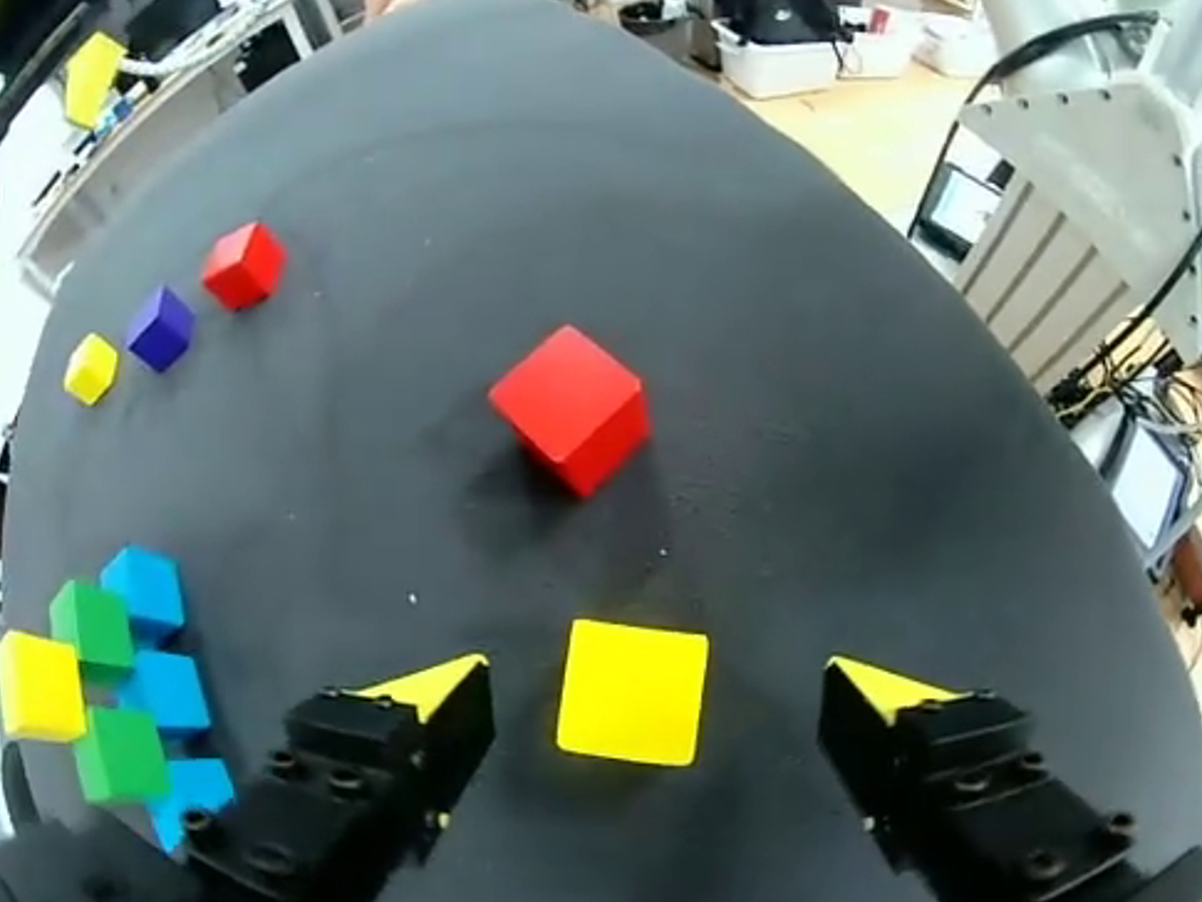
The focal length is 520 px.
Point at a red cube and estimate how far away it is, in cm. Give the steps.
Location: (571, 400)
Edges: (532, 451), (618, 365)
Apparent size = √((618 − 532)² + (451 − 365)²) = 122 px
Actual size ≈ 3.1 cm
Distance from the camera = focal length × actual size / apparent size = 520 × 3.1 / 122 = 13.2 cm
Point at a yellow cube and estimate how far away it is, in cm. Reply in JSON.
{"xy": [633, 677], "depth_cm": 10.6}
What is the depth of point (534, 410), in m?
0.129
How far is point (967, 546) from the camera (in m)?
0.138
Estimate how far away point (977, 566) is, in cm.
13.6
